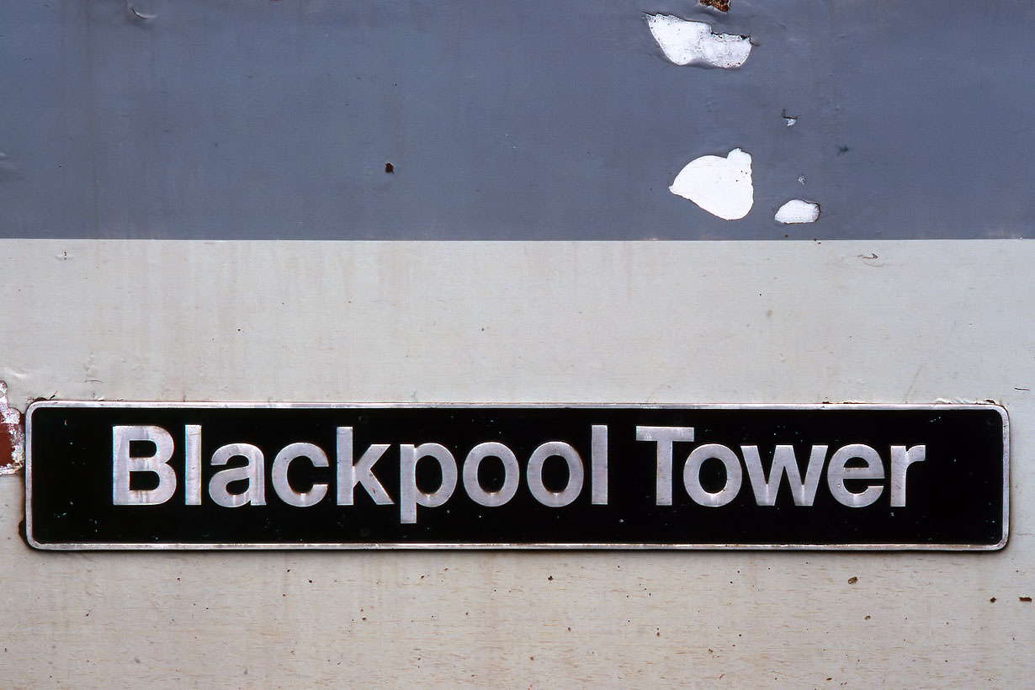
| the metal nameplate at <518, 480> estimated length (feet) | 5.3 |
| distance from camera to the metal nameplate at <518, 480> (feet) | 4.2 |
